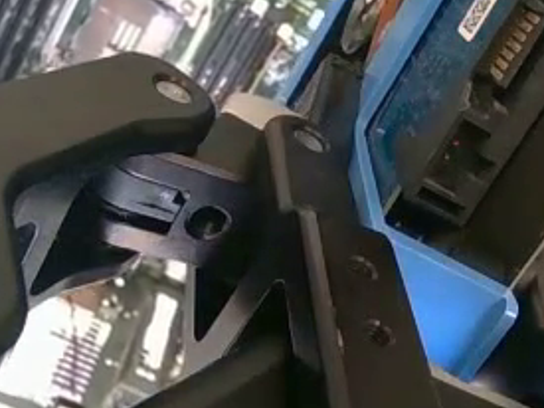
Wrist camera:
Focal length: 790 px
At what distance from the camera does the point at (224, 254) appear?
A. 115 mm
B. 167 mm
A.
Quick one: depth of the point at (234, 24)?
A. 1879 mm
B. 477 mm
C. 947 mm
B.
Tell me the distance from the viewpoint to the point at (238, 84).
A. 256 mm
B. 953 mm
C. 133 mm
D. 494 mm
D.
